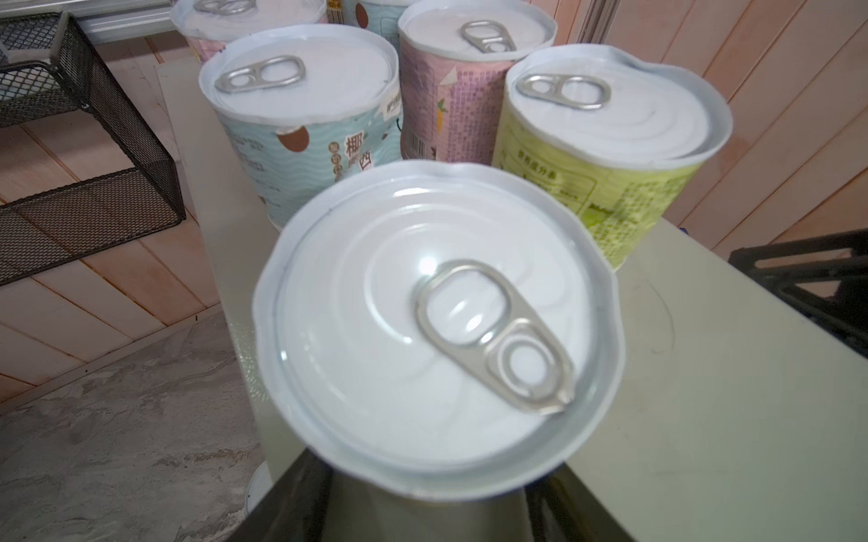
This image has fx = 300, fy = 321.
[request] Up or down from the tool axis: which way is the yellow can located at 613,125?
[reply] up
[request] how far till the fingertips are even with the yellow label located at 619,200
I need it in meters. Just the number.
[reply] 0.04
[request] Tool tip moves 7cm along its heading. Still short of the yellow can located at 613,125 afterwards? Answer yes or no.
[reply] No.
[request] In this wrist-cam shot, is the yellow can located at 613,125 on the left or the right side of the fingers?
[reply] right
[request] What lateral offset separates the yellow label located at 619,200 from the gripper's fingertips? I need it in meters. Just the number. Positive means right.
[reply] 0.07
